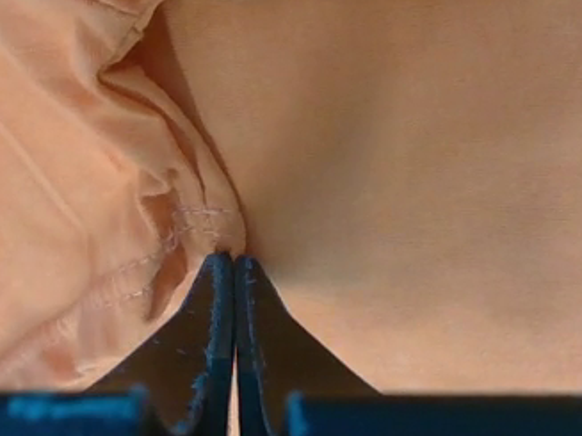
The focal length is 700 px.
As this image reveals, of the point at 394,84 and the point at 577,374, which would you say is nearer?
the point at 394,84

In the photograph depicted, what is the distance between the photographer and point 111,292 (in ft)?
0.545

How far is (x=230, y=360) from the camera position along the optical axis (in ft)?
0.312

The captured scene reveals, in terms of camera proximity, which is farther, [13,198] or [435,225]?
[13,198]

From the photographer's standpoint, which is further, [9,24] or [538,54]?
[9,24]

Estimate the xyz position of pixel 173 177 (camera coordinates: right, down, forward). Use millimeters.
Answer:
(-24, -8, 140)

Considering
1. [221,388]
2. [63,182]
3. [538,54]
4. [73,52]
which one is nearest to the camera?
[221,388]

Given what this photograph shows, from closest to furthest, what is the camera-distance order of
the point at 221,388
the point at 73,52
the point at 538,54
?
the point at 221,388
the point at 538,54
the point at 73,52

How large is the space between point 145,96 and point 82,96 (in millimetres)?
14

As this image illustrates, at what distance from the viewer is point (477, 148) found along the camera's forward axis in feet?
0.387

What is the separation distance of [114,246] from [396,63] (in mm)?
79

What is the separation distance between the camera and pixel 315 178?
13.3 centimetres

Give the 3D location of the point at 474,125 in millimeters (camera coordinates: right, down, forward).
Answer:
(30, -15, 115)

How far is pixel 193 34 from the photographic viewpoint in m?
0.122

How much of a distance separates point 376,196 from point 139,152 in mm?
47

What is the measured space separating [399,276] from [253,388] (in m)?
0.064

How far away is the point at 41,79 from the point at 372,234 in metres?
0.072

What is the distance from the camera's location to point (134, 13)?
4.69 inches

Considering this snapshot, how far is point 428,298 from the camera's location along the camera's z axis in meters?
0.143

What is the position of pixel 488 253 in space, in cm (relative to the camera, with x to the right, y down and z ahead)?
(3.6, 0.6, 13.1)

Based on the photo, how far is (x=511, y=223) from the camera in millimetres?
126

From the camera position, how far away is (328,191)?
0.134 metres

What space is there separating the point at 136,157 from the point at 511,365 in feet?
0.285
